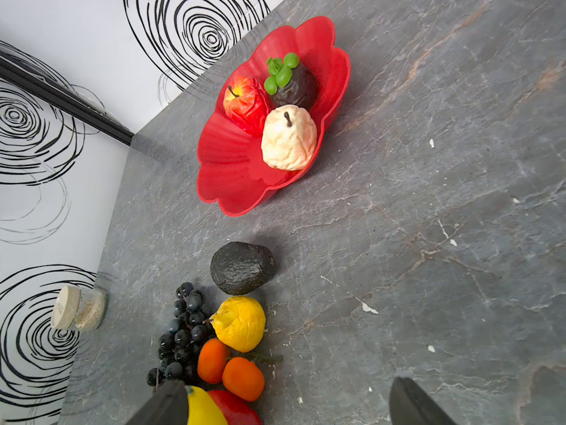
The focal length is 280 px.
Prompt: In which direction and by how much should the end effector translate sideways to align with the dark avocado at (x=242, y=264)? (in cm) Roughly is fine. Digits only. Count right as positive.
Response: -4

Prompt: Is the gripper pointing at the cream wrinkled fruit at (x=289, y=128) tightly enough, meaning within 2 centimeters? True or false?
Response: False.

Prompt: How far do I need to slide sideways to line up with the red bowl at (x=236, y=180)? (in cm) Roughly is fine. Digits only. Use signs: + is right.
Response: -7

Prompt: how far to the smaller yellow lemon at (x=239, y=318) from the fingertips
(in cm) Roughly is fine. Digits only.
Response: 20

Prompt: Ignoring left-right and up-down, how far ahead of the fingers along the gripper's axis is the red bowl at (x=236, y=180)? (in cm) Roughly is fine. Digits only.
Response: 33

